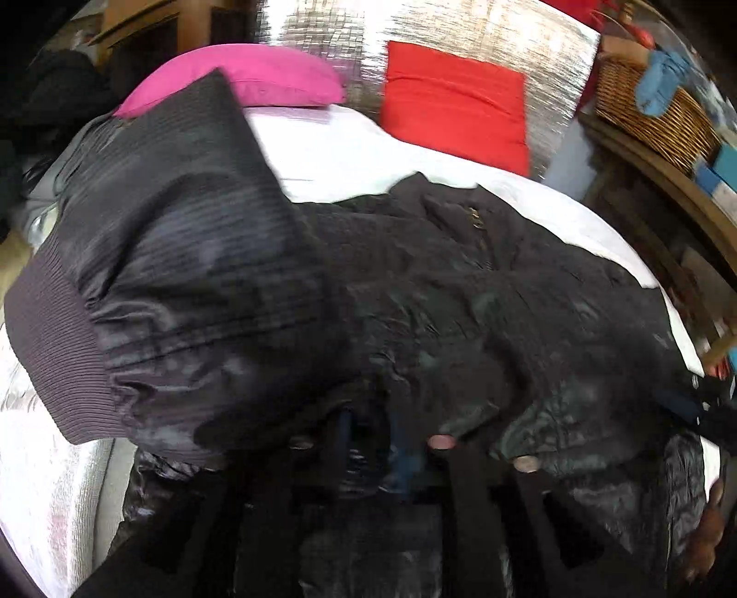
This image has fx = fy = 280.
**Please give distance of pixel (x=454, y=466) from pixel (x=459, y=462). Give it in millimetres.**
2 mm

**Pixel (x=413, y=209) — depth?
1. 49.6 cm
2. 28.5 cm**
2

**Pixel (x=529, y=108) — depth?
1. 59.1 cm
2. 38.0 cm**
1

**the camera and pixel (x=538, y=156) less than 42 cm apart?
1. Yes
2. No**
2

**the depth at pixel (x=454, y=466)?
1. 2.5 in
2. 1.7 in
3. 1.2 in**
1

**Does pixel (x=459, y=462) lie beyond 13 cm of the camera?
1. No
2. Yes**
1

